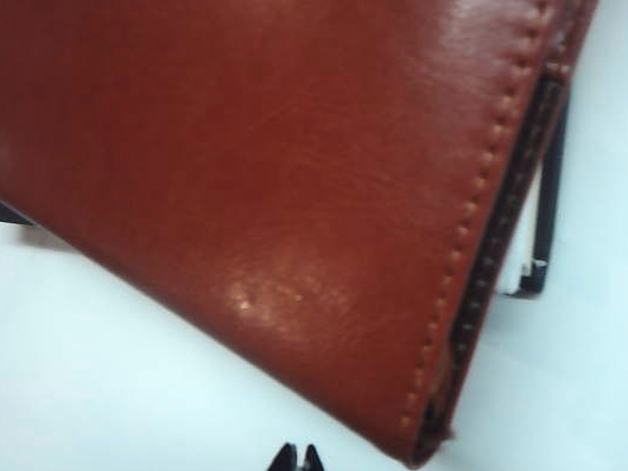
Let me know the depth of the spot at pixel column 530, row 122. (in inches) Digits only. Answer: 3.3
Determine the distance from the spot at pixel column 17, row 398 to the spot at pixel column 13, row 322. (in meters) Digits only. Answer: 0.035
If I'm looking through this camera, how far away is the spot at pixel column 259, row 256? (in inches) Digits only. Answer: 4.3
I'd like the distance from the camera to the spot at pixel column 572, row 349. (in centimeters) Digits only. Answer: 11.5
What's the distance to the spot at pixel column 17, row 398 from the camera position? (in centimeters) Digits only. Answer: 26.2
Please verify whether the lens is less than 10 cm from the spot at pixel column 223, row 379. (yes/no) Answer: no
